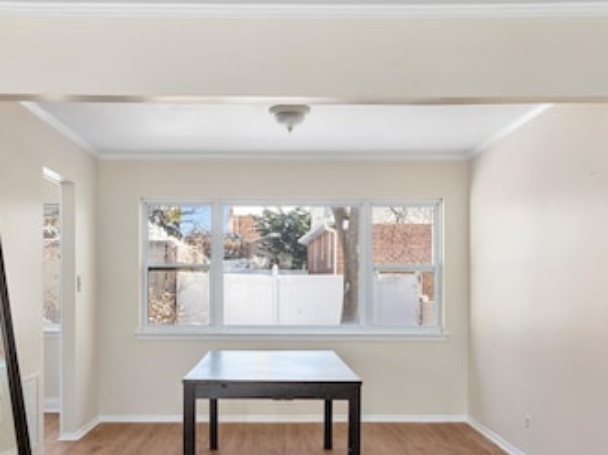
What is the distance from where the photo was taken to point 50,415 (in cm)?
566

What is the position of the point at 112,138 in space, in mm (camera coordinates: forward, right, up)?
(5103, -1594, 732)

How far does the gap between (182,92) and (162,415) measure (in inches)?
143

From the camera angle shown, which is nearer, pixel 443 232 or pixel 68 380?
pixel 68 380

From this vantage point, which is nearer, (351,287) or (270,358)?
(270,358)

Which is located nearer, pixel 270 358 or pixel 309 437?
pixel 270 358

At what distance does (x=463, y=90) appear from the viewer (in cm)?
300

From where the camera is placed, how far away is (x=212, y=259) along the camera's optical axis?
5838mm

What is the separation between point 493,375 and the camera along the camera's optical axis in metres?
5.21

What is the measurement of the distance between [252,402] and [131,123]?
273cm

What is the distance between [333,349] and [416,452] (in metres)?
1.33

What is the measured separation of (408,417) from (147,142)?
3440 millimetres

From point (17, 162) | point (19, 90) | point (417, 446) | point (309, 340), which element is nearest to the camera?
point (19, 90)

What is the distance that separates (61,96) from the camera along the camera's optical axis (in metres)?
2.86

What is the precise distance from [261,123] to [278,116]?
2.75ft

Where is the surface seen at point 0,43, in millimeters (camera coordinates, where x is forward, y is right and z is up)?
(2802, -1386, 837)

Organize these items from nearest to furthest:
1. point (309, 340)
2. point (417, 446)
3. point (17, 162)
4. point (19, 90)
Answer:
point (19, 90) → point (17, 162) → point (417, 446) → point (309, 340)

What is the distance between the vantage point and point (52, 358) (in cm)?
619

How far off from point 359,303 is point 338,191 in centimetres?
107

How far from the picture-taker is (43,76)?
9.22 feet

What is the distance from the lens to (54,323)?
242 inches

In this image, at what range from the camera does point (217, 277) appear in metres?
5.82

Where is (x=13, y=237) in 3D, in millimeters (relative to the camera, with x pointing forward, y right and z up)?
(3782, -1843, -64)
